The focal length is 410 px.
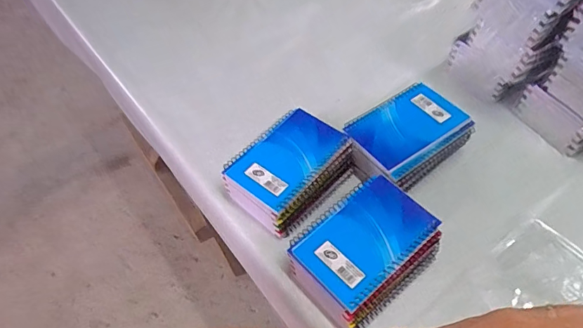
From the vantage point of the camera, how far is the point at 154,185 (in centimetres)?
133.2

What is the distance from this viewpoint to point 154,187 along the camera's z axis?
1.34 meters

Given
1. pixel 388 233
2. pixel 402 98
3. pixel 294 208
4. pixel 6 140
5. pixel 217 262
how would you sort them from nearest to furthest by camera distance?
pixel 388 233 → pixel 294 208 → pixel 402 98 → pixel 217 262 → pixel 6 140

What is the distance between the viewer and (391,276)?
0.39 metres

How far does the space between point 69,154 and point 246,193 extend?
4.158 ft

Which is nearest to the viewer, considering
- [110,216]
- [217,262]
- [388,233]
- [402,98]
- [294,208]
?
[388,233]

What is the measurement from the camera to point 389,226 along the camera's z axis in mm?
410

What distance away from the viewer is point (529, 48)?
47.2cm

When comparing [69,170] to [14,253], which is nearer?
[14,253]

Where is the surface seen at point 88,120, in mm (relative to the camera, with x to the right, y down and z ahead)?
(-764, -163, 1555)

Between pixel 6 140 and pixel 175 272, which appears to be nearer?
pixel 175 272

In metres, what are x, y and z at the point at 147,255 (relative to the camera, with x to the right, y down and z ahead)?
(-0.450, 0.285, 1.287)

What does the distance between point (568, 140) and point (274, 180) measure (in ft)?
1.16

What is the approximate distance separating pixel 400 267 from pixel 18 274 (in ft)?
4.10

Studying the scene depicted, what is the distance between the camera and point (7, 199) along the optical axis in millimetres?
1425

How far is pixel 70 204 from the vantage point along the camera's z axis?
4.542 ft

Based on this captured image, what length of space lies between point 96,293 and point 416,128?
3.616 ft

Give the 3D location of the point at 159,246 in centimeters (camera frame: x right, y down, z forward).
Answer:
(-41.6, 26.1, 129.7)

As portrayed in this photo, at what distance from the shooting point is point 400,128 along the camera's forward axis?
0.49 meters

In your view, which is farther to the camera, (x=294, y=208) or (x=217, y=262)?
(x=217, y=262)

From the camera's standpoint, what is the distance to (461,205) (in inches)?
19.62

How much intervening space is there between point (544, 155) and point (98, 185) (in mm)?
1335

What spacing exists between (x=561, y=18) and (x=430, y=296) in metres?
0.32
